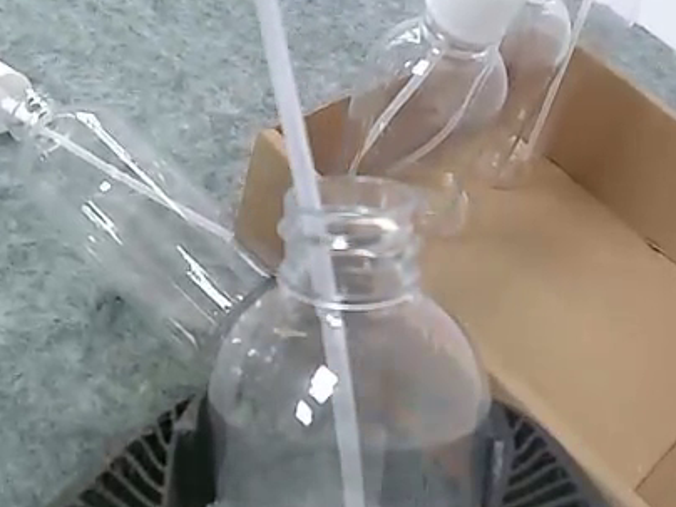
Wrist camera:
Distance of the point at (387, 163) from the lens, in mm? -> 241mm
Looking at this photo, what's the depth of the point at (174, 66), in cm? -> 31.2cm
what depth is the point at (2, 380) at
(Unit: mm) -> 219mm
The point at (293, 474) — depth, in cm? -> 11.1cm
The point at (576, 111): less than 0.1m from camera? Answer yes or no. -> no
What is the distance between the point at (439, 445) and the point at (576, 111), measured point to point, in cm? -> 23.2cm
